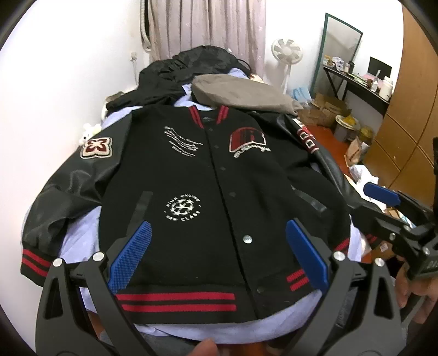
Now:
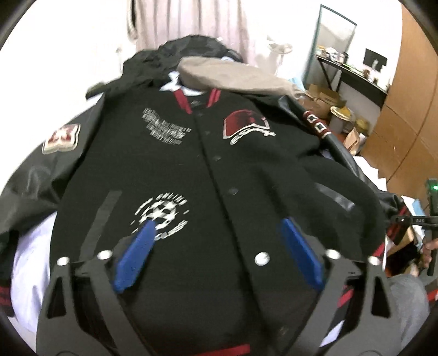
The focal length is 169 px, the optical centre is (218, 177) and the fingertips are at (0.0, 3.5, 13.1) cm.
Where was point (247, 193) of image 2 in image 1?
[242, 196]
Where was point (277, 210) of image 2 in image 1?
[263, 209]
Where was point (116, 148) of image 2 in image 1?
[146, 158]
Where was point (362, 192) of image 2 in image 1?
[336, 199]
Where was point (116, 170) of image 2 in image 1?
[147, 176]
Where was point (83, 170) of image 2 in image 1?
[120, 175]
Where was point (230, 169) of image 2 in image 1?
[231, 178]
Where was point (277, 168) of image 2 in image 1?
[269, 178]
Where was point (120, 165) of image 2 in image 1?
[150, 172]
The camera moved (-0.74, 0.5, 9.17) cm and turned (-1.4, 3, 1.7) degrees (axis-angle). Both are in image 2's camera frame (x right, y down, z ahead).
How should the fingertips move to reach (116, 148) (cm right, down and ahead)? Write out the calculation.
Match in image 1: (146, 158)
Lens distortion: too large to triangulate
Estimated depth ≈ 23.9 cm
Right of the camera ≈ -16.7 cm
Down from the camera ≈ -4.8 cm
From the fingertips = (right, down, depth) - fingertips = (-16.7, -4.8, 23.9) - (0.0, 3.5, 13.1) = (-16.7, -8.3, 10.8) cm
Between the fingers? no
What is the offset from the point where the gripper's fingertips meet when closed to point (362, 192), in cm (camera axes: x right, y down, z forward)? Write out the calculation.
Match in image 1: (336, 199)
Lens distortion: too large to triangulate
Estimated depth ≈ 19.3 cm
Right of the camera ≈ 22.9 cm
Down from the camera ≈ 2.5 cm
From the fingertips = (right, down, depth) - fingertips = (22.9, 2.5, 19.3) - (0.0, 3.5, 13.1) = (22.9, -1.0, 6.2) cm
Between the fingers? no
